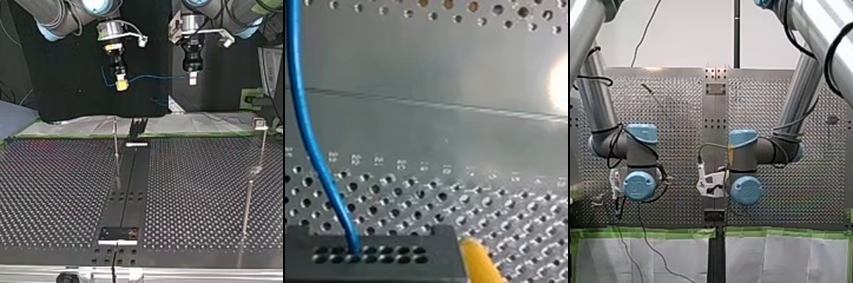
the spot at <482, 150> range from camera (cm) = 46.5
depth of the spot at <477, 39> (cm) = 44.5
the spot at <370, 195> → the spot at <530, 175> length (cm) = 14.0
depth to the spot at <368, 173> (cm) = 46.0
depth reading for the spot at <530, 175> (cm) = 47.3
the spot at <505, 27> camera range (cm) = 44.7
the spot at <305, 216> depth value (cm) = 46.2
